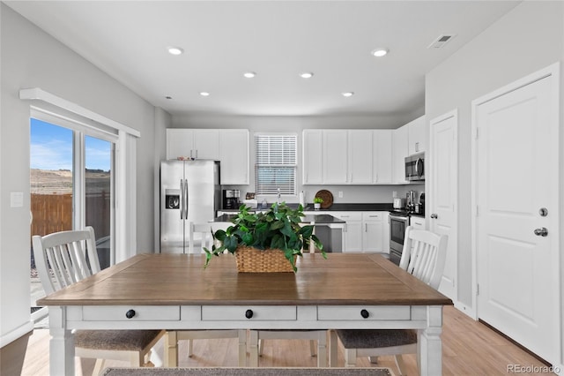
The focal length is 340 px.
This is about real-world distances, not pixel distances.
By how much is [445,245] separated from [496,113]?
171 centimetres

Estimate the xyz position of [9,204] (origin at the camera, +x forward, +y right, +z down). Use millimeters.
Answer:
(2564, -2067, 124)

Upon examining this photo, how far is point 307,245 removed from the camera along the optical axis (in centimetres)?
162

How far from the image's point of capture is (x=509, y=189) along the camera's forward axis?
2.62 m

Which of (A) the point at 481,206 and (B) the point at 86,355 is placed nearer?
(B) the point at 86,355

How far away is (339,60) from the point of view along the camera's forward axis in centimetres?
361

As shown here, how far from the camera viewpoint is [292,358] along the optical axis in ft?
7.55

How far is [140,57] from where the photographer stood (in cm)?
350

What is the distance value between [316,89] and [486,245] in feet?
9.30

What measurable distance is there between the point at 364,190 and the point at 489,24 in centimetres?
378

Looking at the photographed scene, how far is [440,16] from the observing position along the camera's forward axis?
8.86 ft

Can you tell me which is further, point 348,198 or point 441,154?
point 348,198

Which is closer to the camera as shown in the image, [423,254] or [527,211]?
[423,254]

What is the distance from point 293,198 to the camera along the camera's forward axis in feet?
20.9

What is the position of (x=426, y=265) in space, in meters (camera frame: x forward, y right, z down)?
(1.82, 0.78, 0.41)

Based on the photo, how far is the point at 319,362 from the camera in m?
1.78

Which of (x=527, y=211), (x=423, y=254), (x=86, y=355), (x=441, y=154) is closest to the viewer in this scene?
(x=86, y=355)

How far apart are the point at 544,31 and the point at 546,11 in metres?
0.12

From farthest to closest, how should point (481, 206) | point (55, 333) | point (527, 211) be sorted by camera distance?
point (481, 206), point (527, 211), point (55, 333)

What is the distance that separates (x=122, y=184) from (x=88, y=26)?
2.24 metres

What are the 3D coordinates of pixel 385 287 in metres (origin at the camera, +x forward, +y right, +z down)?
(1.42, 0.43, 0.41)

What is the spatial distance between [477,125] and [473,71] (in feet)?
1.69

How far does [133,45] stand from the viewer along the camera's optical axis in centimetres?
321
